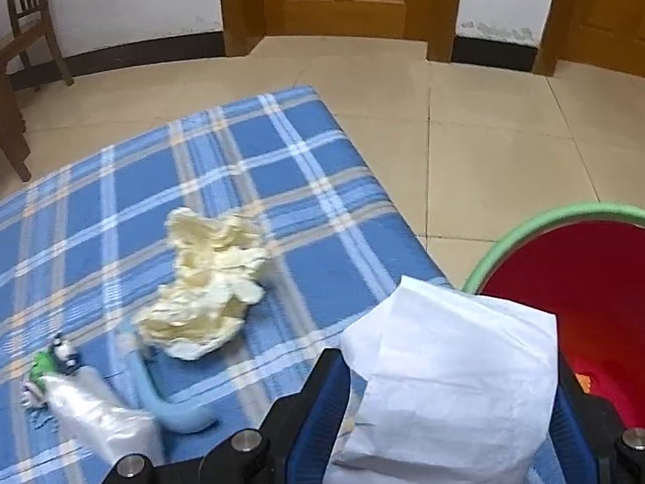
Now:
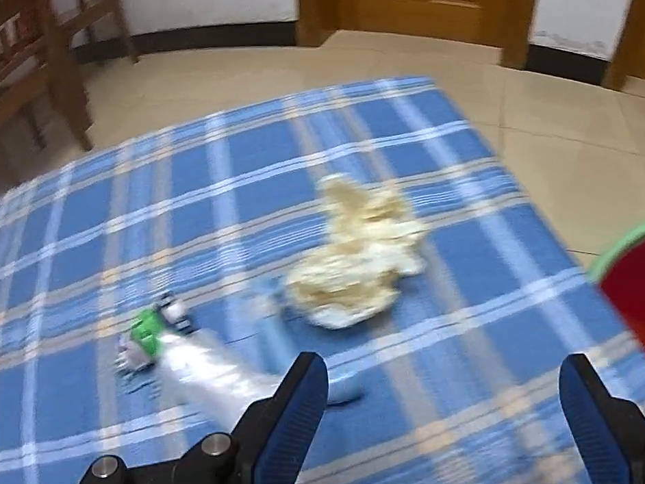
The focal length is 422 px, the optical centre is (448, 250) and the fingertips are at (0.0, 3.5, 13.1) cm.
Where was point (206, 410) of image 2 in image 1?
[87, 443]
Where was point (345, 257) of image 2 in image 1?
[187, 291]
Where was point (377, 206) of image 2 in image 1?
[223, 235]
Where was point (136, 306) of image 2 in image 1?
[38, 346]
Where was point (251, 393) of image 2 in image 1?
[112, 427]
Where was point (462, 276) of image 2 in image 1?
[314, 297]
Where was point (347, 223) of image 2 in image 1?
[192, 256]
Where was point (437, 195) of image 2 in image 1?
[300, 213]
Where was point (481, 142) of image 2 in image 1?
[352, 150]
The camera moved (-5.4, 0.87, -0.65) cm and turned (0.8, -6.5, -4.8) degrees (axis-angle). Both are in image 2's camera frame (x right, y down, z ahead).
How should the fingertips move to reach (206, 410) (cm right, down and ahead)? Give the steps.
Match in image 1: (87, 443)
Lens distortion: too large to triangulate
Depth ≈ 14.2 cm
Right of the camera ≈ -9.8 cm
Down from the camera ≈ 6.5 cm
Offset = (right, down, depth) − fingertips = (-9.8, 6.5, 14.2) − (0.0, 3.5, 13.1) = (-9.8, 3.0, 1.1) cm
Would the fingertips close on that exact spot? no
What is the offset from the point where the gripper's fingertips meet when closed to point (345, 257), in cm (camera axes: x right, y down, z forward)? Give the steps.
Match in image 1: (187, 291)
Lens distortion: too large to triangulate
Depth ≈ 18.5 cm
Right of the camera = (x − centre x) × depth / focal length = (345 − 448) × 18.5 / 422 = -4.5 cm
Down from the camera = (y − centre y) × depth / focal length = (257 − 250) × 18.5 / 422 = 0.3 cm
Offset = (right, down, depth) − fingertips = (-4.5, 0.3, 18.5) − (0.0, 3.5, 13.1) = (-4.5, -3.2, 5.4) cm
Would the fingertips close on that exact spot? no
